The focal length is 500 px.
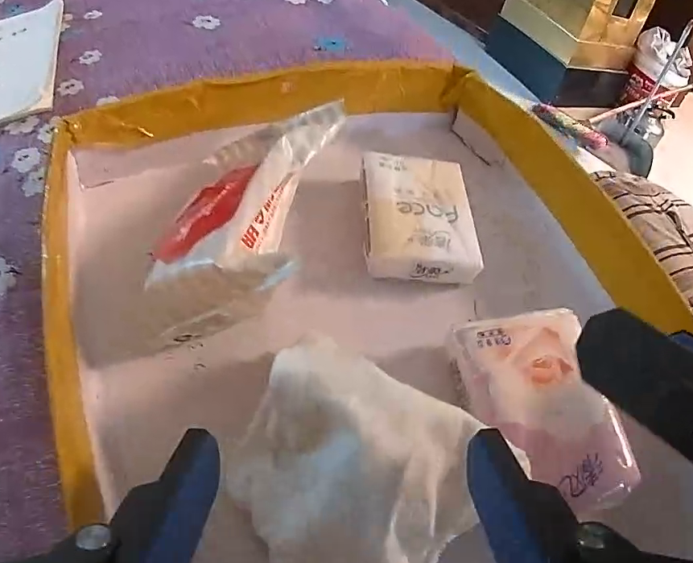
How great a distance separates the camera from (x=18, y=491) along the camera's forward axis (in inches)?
5.25

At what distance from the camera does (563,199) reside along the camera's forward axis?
0.757 ft

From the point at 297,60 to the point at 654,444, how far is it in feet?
1.027

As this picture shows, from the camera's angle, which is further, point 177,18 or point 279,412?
point 177,18

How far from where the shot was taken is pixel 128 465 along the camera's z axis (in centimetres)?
14.8

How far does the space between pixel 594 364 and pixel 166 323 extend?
0.127m

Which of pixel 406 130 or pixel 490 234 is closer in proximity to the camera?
pixel 490 234

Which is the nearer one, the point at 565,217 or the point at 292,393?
the point at 292,393

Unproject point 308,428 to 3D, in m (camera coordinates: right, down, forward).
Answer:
(-0.010, 0.039, 0.128)

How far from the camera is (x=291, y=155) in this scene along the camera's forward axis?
18.3cm

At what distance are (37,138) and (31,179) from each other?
38mm

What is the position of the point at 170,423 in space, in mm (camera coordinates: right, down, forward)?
(-61, 49, 159)

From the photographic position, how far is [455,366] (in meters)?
0.182

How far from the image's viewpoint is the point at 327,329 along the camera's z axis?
0.192 m

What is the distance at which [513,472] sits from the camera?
9.4 cm

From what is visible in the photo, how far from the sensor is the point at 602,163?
1.680 m

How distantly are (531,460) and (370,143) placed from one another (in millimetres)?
183

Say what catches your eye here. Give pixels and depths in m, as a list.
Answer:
- pink tissue pack [547,410]: 0.155 m
- crumpled white cloth [346,482]: 0.119 m
- cream tissue pack [418,217]: 0.209 m
- yellow-rimmed tray [54,249]: 0.156 m
- red-and-white tissue pack [229,229]: 0.149 m
